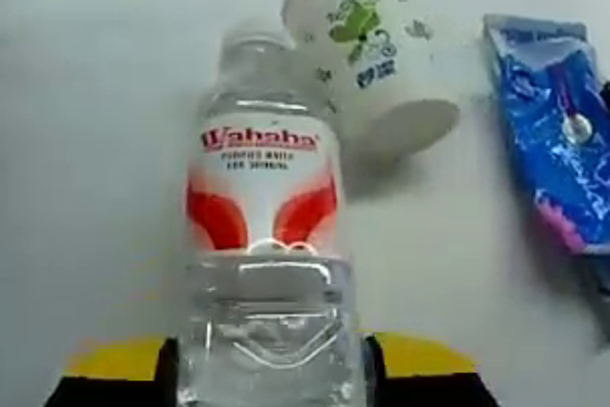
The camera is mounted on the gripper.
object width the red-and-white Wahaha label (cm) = 4.6
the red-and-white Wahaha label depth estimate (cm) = 12.4
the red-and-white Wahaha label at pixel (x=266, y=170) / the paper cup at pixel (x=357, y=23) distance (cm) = 8.5
